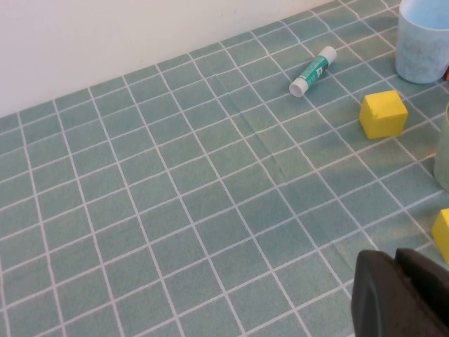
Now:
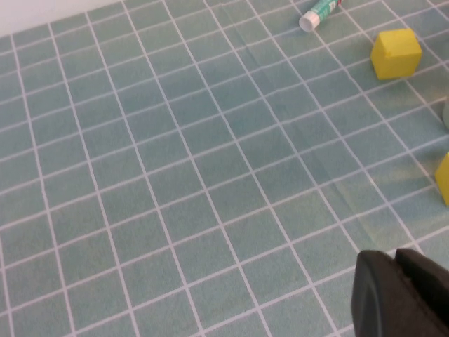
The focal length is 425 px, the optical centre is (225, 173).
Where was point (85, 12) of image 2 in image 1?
[88, 87]
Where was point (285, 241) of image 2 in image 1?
[289, 308]
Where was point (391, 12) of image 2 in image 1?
[376, 74]
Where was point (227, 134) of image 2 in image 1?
[227, 199]
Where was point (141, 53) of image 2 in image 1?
[141, 124]
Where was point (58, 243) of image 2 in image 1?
[64, 320]
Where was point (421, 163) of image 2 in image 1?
[417, 221]
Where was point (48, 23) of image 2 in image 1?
[53, 100]
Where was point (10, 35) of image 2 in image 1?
[17, 113]
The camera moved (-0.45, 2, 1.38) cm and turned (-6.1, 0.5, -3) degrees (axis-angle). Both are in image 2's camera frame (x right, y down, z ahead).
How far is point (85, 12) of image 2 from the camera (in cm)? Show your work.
In image 1: (88, 87)
Lens distortion: small
Without the rotation = (88, 87) rotated by (6.1, -0.5, 3) degrees = (86, 31)
Parallax in y = 31 - 12 = 19 px
Pixels from centre = 31 - 173 = -142 px
Depth = (focal length × move down - pixels from centre × move ahead) / parallax = (425 × 2 - (-142) × 1.38) / 19 = (850 - (-195.96)) / 19 = 1045.96 / 19 = 55.1 cm
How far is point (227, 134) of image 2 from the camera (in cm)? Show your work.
In image 1: (227, 199)
Lens distortion: small
Without the rotation = (227, 199) rotated by (6.1, -0.5, 3) degrees = (223, 154)
Parallax in y = 154 - 134 = 20 px
Pixels from centre = 154 - 173 = -19 px
Depth = (focal length × move down - pixels from centre × move ahead) / parallax = (425 × 2 - (-19) × 1.38) / 20 = (850 - (-26.22)) / 20 = 876.22 / 20 = 43.8 cm
